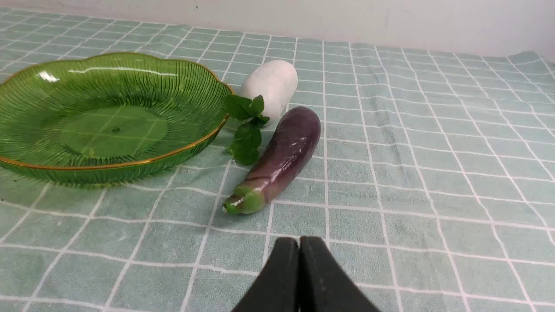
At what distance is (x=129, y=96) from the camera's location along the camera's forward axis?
0.489m

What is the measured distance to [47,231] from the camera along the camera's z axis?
30.7 cm

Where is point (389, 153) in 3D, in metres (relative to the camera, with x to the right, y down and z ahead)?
(0.121, -0.003, 0.430)

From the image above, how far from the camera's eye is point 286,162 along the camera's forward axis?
35.5 cm

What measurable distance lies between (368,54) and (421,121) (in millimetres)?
232

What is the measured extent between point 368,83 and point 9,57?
1.688 ft

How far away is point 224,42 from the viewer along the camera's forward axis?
0.685 m

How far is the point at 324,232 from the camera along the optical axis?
32.3 centimetres

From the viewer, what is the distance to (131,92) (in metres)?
0.492

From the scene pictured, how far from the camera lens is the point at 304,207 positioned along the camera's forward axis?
34.8 centimetres

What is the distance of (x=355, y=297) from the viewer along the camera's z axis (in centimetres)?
8.0

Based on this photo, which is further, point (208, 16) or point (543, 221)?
point (208, 16)

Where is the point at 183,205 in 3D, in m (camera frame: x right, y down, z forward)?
(-0.079, 0.042, 0.339)

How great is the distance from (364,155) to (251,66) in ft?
0.871

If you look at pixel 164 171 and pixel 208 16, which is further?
pixel 208 16

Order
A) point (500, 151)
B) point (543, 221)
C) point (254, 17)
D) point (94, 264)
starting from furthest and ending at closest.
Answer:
point (254, 17) → point (500, 151) → point (543, 221) → point (94, 264)

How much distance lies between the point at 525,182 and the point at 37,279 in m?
0.435

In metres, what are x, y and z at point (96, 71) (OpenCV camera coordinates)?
(-0.216, -0.101, 0.486)

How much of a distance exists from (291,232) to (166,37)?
0.493 m

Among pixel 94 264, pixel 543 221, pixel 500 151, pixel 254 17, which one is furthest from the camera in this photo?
pixel 254 17

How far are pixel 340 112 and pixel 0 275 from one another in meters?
0.378

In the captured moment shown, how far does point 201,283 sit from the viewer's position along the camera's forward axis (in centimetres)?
27.6
